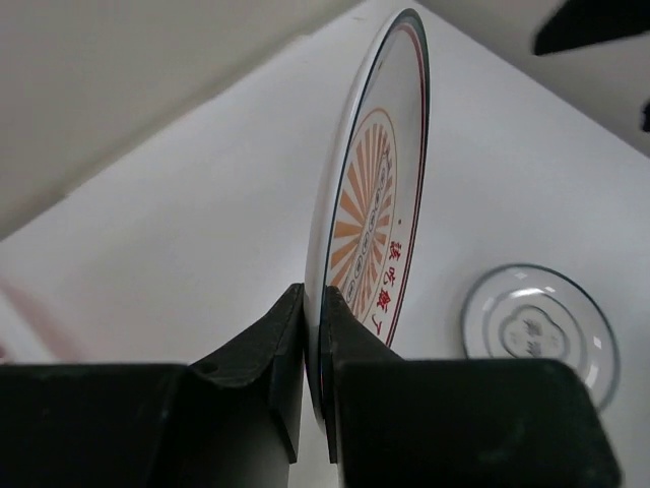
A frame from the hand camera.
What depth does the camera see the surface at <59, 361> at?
395 millimeters
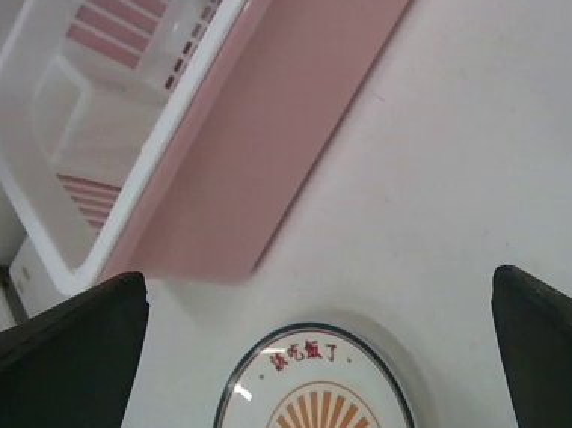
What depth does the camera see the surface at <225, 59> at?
343 millimeters
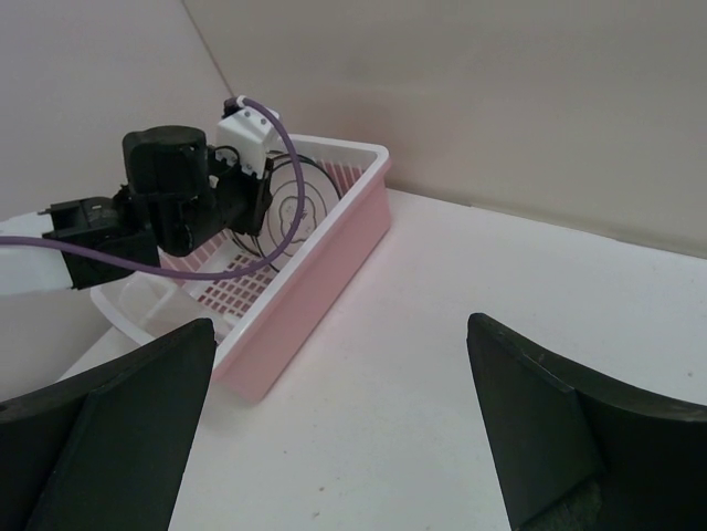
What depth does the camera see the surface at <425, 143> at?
705 millimeters
